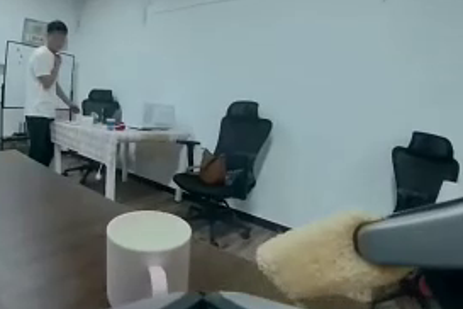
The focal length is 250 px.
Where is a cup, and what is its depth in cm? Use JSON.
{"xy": [150, 255], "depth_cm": 21.5}
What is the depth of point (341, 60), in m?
1.798
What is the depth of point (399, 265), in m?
0.115
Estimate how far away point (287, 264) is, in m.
0.161
